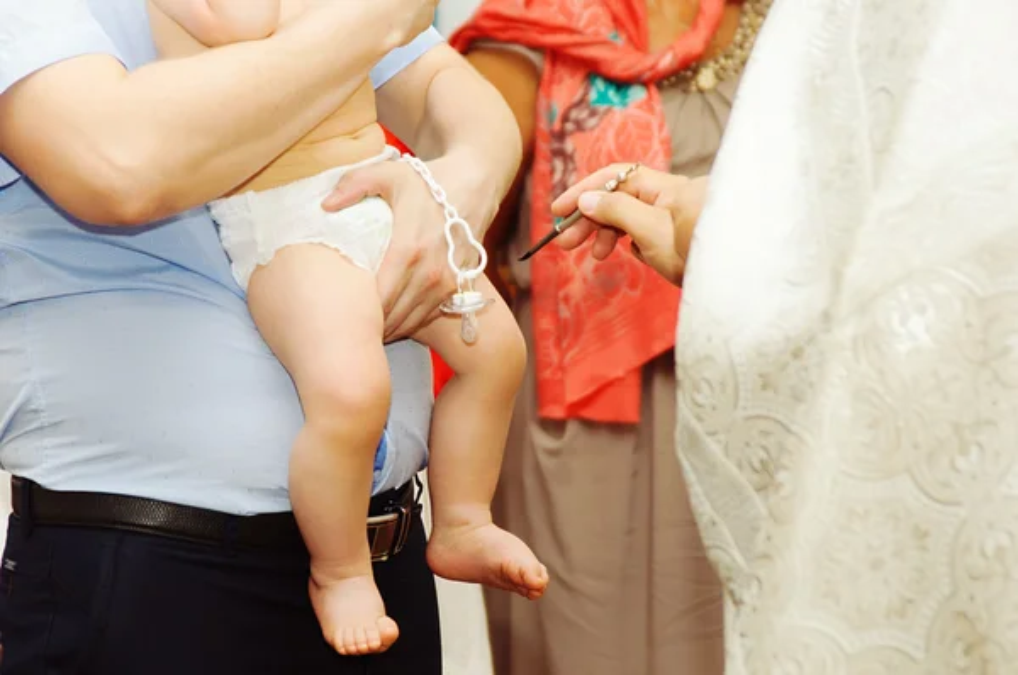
What would the belt buckle near (391, 531) measure tip to tip?
Answer:
~0.07 m
how wide would u say the belt buckle near (391, 531) is
Answer:
~0.04 m
